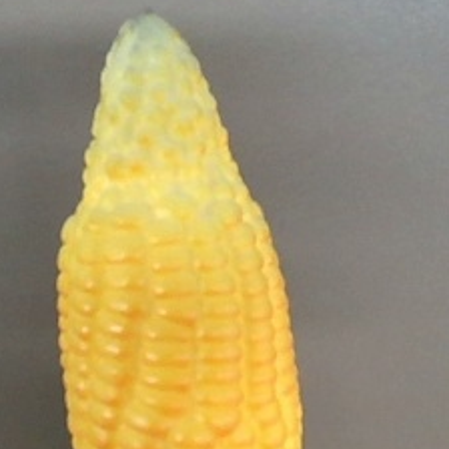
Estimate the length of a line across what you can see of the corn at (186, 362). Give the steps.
True size: about 4.0 cm
Edges: (64, 373), (292, 354)
Apparent size = sqrt((292 - 64)^2 + (373 - 354)^2) = 229 px
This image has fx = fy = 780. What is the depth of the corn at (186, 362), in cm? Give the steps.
Depth = focal length * true size / apparent size = 780 * 4.0 / 229 = 13.6 cm
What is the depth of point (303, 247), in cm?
31.4
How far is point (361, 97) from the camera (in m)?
0.296
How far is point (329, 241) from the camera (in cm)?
31.3
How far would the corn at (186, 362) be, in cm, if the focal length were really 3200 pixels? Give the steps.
Depth = focal length * true size / apparent size = 3200 * 4.0 / 229 = 55.9 cm
